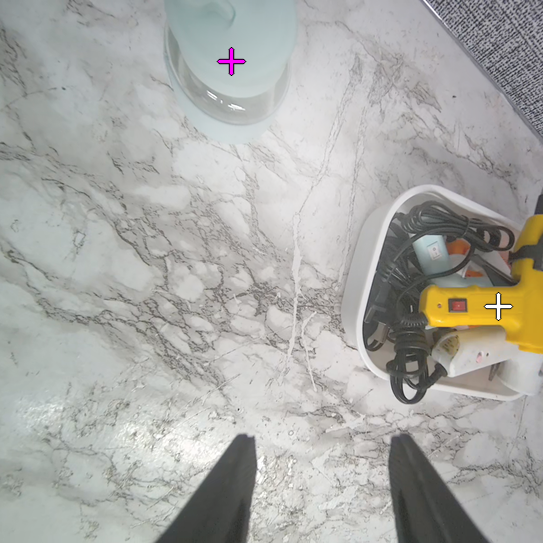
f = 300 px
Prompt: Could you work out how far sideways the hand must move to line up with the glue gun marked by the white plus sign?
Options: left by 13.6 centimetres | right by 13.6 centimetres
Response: right by 13.6 centimetres

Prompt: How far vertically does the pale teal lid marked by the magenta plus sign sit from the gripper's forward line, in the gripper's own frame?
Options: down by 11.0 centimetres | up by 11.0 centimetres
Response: up by 11.0 centimetres

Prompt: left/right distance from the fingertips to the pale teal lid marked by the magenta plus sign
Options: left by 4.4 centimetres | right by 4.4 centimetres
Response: left by 4.4 centimetres

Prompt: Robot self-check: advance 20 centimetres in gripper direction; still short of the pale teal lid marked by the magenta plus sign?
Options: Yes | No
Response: No

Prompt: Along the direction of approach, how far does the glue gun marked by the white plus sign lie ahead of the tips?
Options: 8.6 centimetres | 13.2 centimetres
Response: 13.2 centimetres

